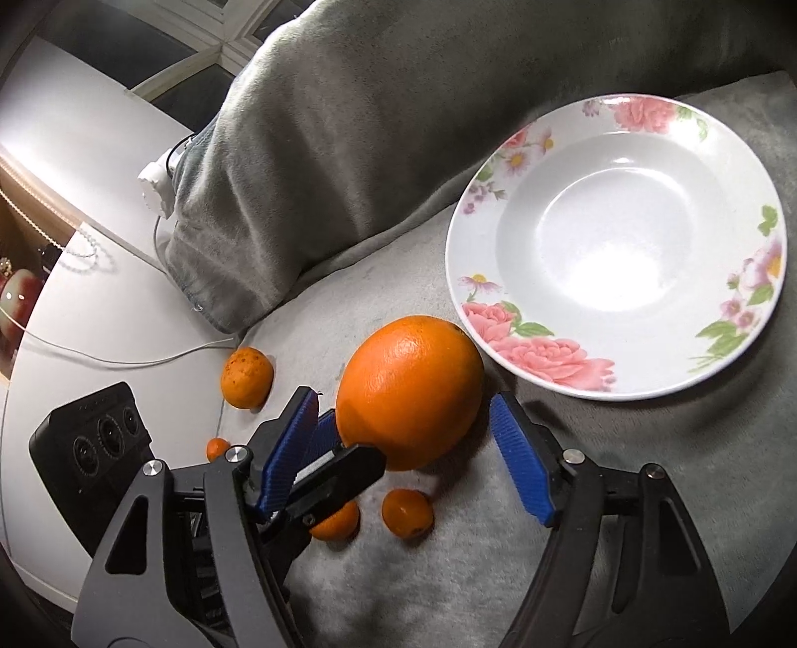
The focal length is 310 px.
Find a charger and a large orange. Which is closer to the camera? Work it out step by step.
Charger: at (154, 192), depth ≈ 26.2 cm
Large orange: at (410, 392), depth ≈ 11.3 cm
Compare the depths: 11.3 < 26.2
Closer: large orange
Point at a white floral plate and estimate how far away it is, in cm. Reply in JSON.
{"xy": [548, 359], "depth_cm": 10.4}
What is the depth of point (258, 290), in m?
0.385
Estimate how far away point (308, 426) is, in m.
0.100
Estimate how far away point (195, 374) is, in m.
0.411
